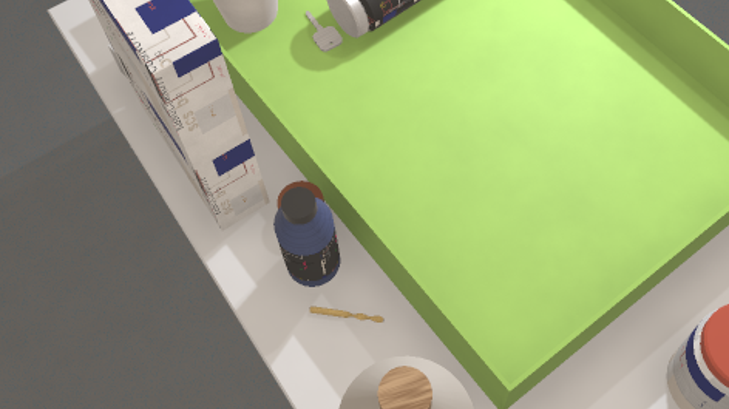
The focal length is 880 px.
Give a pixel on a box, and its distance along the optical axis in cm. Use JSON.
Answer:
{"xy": [166, 57], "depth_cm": 64.4}

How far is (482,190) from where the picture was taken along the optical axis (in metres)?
0.888

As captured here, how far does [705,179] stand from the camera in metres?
0.881

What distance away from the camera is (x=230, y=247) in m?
0.877

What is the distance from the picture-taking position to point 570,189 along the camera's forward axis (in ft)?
2.901

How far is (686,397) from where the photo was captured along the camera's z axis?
29.82 inches

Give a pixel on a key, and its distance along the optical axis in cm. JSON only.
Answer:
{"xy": [325, 34], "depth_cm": 98.1}

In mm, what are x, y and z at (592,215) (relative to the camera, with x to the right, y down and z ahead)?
(225, 10, 870)

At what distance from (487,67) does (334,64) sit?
6.64 inches

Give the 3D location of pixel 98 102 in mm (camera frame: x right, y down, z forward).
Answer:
(-541, -207, 1767)

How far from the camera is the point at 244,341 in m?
1.531

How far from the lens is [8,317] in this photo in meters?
1.573

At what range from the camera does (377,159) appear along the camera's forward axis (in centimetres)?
91.0
